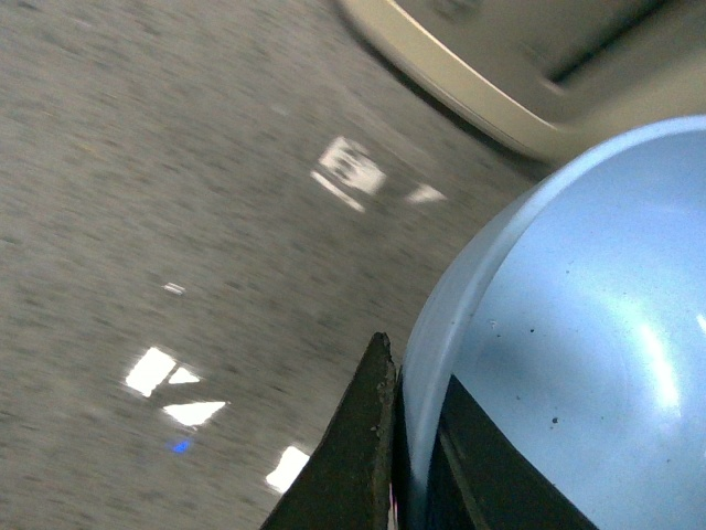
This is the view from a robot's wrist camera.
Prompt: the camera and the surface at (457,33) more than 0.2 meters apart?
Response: No

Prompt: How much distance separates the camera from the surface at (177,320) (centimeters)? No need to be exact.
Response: 16

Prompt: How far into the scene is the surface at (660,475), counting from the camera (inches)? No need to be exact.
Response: 5

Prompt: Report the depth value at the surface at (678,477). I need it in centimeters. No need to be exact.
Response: 13

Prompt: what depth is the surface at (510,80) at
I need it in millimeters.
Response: 143

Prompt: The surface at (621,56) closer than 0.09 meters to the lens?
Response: No

